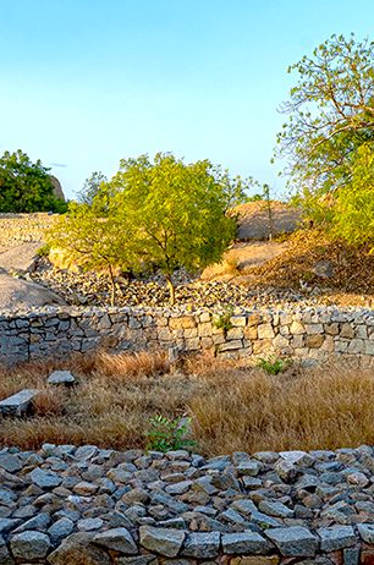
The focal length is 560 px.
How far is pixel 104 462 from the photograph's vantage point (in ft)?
14.6

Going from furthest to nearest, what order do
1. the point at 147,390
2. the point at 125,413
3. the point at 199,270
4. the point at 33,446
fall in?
the point at 199,270 > the point at 147,390 > the point at 125,413 > the point at 33,446

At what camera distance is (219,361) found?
35.5 ft

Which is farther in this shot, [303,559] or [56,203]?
[56,203]

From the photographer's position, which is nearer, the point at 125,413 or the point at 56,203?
the point at 125,413

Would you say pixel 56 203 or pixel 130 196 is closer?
pixel 130 196

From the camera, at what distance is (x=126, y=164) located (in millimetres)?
19076

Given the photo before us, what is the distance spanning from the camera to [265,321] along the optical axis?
11.2m

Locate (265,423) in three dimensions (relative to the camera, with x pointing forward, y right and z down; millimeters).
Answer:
(6134, 885, 1584)

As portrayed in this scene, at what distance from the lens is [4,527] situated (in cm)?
316

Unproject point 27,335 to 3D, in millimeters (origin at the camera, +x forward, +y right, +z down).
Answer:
(11870, -3423, 1149)

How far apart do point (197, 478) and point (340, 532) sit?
1.19 metres

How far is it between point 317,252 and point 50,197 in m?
28.3

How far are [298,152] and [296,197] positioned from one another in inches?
109

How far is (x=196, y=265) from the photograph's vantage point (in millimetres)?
19098

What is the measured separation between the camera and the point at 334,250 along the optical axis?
23.1 m

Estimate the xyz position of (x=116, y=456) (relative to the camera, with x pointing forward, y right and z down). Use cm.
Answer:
(453, -59, 146)

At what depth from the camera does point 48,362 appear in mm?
10642

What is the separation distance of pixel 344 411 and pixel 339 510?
9.12ft

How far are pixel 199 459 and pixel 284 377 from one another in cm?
445

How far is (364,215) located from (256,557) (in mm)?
14526

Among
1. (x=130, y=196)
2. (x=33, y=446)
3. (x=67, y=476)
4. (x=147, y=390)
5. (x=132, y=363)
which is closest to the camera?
(x=67, y=476)

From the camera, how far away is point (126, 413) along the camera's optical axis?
22.6 feet
